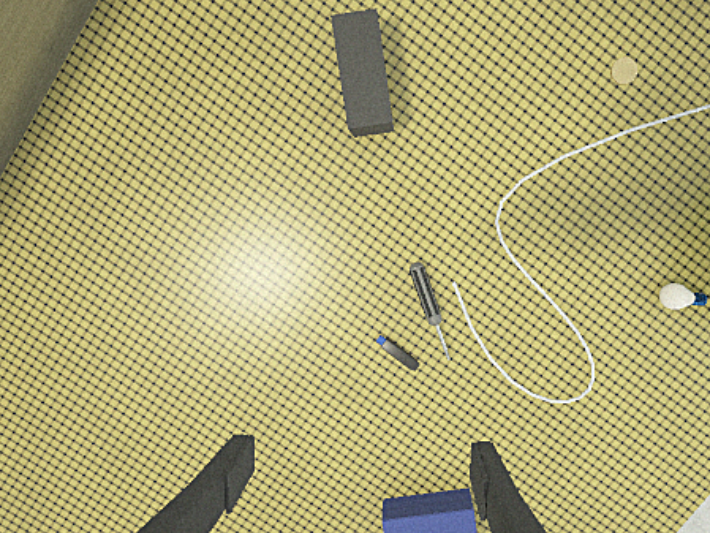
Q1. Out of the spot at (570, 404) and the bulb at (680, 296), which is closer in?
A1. The bulb at (680, 296) sits closer.

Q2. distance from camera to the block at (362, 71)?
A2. I'd estimate 32.3 cm.

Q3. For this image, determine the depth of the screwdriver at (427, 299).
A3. It's about 36.9 cm away.

